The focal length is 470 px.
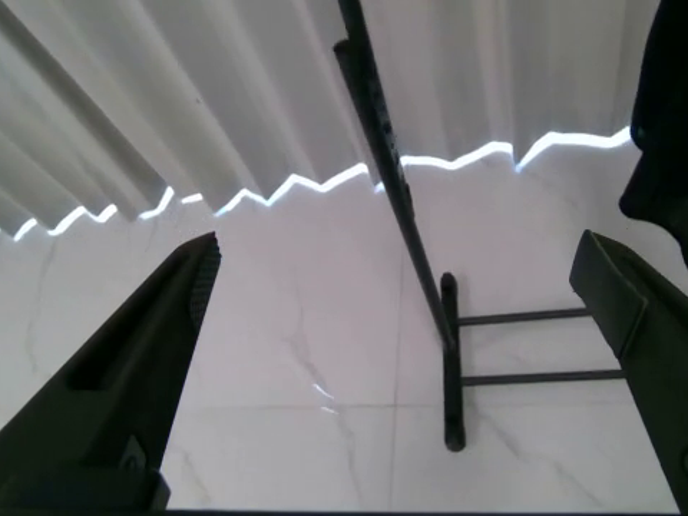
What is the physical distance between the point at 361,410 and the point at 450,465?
21.5 centimetres

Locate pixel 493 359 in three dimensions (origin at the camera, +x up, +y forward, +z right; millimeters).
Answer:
(-214, 976, 315)

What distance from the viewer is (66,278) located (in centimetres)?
153.3

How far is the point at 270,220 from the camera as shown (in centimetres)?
140.5

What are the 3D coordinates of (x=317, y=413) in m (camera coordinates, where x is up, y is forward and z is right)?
(-0.344, 1.031, -0.060)

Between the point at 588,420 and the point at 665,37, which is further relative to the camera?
the point at 588,420

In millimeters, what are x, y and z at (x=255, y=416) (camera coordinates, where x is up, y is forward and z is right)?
(-364, 1074, -203)

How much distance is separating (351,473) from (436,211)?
0.677 meters

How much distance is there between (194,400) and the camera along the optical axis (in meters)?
1.147

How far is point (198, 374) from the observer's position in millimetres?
1178

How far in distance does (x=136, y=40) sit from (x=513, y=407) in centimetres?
114.9

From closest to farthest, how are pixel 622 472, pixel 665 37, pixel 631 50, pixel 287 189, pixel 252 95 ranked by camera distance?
pixel 665 37 < pixel 622 472 < pixel 631 50 < pixel 252 95 < pixel 287 189

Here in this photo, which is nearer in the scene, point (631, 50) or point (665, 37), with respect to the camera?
point (665, 37)

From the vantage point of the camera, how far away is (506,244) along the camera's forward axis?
3.683ft

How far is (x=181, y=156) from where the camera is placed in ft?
4.484

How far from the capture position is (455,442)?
0.881 meters

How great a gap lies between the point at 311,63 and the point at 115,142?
71.6 centimetres

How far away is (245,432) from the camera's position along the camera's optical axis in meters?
1.061

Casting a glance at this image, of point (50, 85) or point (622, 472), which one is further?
point (50, 85)

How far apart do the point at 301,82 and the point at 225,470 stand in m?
0.908

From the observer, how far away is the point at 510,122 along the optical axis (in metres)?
1.167

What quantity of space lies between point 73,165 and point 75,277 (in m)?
0.356

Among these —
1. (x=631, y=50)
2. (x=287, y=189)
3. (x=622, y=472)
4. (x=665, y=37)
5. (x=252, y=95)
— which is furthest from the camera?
(x=287, y=189)
